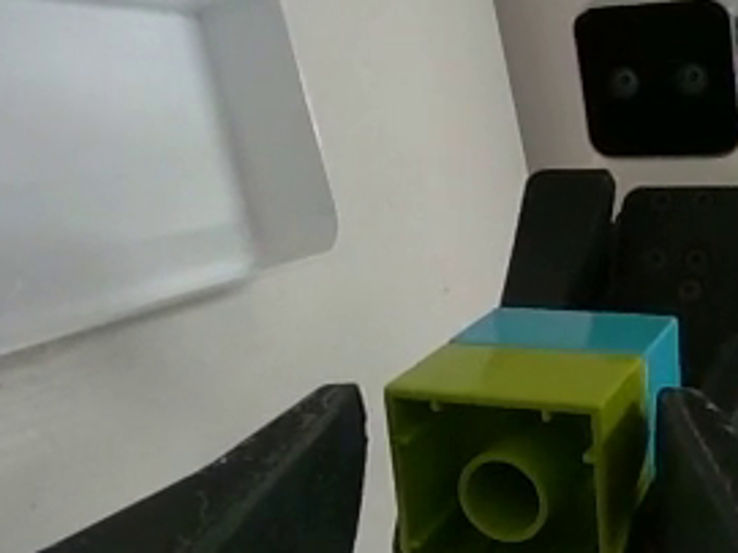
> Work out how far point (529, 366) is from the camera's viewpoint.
Relative to the camera, point (529, 366) sits at a depth of 14.6 centimetres.
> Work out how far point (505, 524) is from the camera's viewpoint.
Relative to the camera, point (505, 524) sits at a depth of 14.2 centimetres.
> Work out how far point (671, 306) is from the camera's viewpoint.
Relative to the camera, point (671, 306) sits at a depth of 23.5 centimetres.
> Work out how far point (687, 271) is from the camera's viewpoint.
Relative to the camera, point (687, 271) sits at a depth of 23.7 centimetres.
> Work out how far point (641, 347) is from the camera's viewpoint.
Relative to the camera, point (641, 347) sits at a depth of 14.9 centimetres.
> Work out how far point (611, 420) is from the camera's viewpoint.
Relative to the camera, point (611, 420) sits at a depth of 13.3 centimetres.
